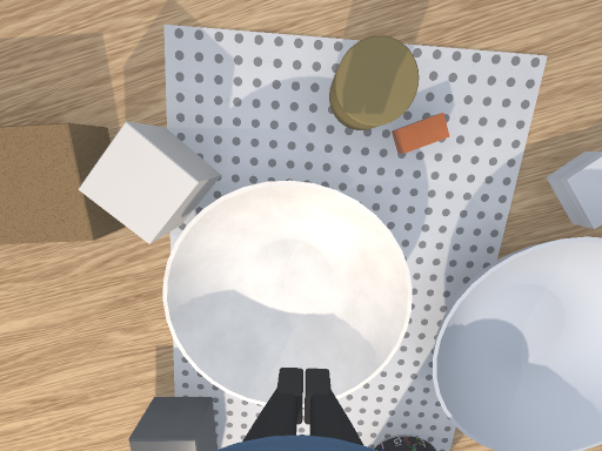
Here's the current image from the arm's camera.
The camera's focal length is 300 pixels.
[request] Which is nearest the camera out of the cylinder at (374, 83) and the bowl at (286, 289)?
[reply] That's the cylinder.
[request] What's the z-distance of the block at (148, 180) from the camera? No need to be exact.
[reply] Looks like 19 centimetres.
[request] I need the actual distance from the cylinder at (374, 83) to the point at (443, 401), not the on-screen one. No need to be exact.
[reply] Straight line: 24 centimetres.
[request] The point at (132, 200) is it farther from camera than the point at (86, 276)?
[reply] nope
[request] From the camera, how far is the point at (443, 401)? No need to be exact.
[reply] About 24 centimetres.
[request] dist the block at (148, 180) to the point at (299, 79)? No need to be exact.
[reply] Straight line: 13 centimetres.
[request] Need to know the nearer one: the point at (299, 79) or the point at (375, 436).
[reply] It's the point at (299, 79).
